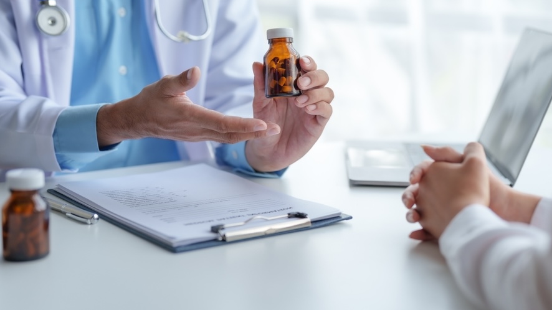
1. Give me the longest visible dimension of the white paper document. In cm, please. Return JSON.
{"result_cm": 29.6}
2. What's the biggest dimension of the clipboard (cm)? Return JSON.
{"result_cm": 29.3}
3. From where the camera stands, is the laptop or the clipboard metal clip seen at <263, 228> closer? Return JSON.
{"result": "clipboard metal clip"}
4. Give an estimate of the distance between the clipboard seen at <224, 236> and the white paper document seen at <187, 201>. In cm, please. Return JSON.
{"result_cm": 11.7}
